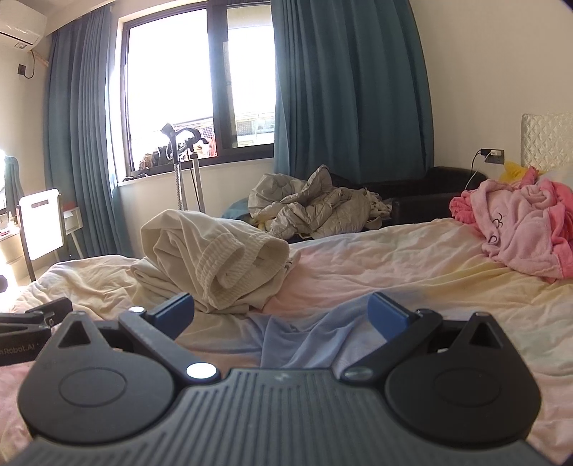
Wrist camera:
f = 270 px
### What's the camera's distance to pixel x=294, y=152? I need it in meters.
1.641 meters

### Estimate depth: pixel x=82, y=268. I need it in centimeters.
57.8 centimeters

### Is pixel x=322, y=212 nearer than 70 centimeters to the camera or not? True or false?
False

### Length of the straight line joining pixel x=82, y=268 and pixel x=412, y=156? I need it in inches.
80.9 inches

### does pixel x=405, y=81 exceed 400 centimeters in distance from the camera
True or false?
False

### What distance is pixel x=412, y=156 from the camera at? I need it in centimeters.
178.7 centimeters

